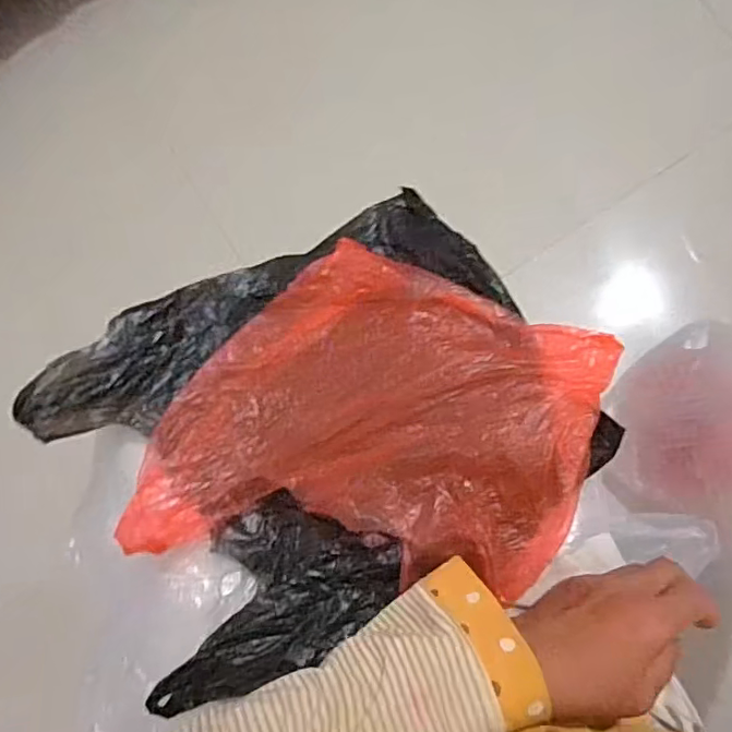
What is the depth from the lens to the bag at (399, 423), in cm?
40.0
